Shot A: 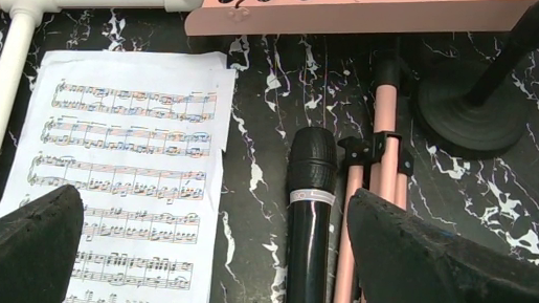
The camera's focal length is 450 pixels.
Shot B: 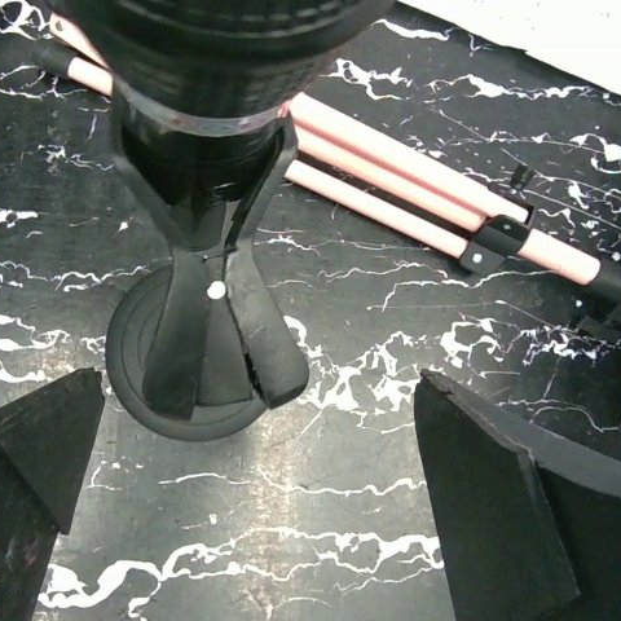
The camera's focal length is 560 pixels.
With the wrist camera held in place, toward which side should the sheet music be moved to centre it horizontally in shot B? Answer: left
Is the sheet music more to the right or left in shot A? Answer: left
